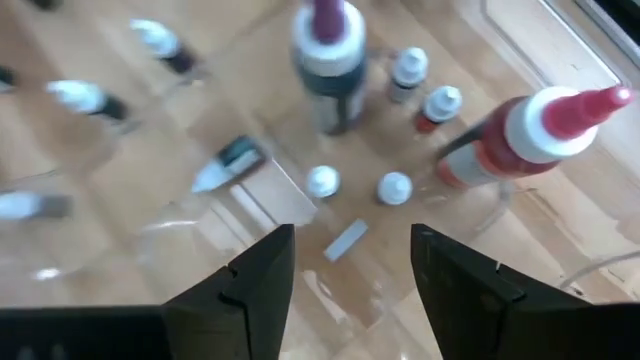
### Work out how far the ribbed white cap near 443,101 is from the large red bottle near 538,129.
The distance is about 67 millimeters.

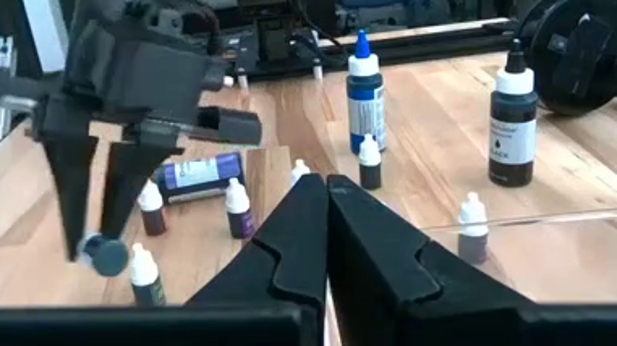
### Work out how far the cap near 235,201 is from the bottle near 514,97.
The distance is about 229 millimeters.

